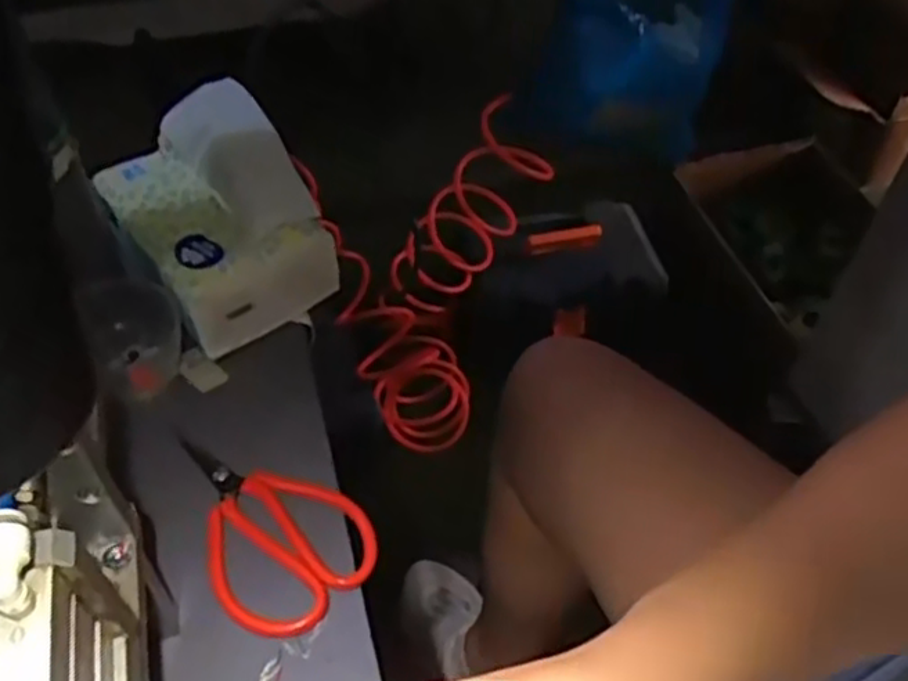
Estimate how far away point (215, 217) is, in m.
0.457
